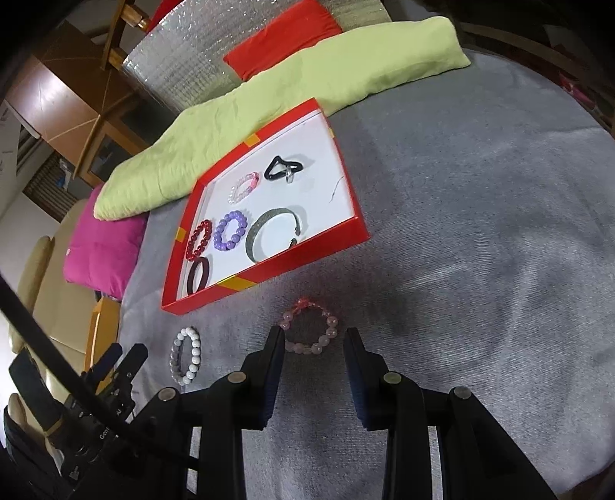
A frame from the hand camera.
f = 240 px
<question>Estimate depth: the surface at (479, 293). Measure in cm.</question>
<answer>12 cm</answer>
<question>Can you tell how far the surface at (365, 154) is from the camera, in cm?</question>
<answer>23 cm</answer>
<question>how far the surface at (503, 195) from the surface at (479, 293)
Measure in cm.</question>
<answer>9 cm</answer>
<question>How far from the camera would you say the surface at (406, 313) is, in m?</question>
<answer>0.14 m</answer>
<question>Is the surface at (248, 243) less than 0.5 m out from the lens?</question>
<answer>yes</answer>
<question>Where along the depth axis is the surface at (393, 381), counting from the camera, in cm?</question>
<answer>7 cm</answer>
